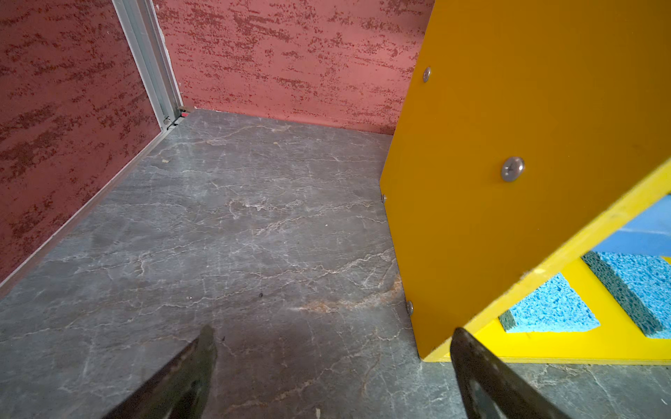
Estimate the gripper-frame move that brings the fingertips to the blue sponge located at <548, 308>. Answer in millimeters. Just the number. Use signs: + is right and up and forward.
[177, -67, 74]
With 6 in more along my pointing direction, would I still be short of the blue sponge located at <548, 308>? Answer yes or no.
No.
